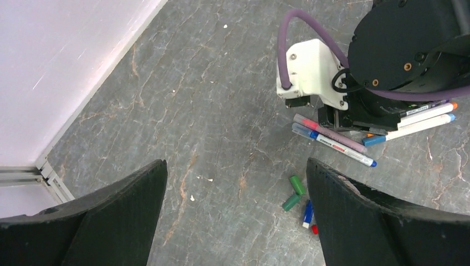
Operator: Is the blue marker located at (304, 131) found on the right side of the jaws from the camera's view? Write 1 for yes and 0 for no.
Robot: 1
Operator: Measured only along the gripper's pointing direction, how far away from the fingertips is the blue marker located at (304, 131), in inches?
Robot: 6.6
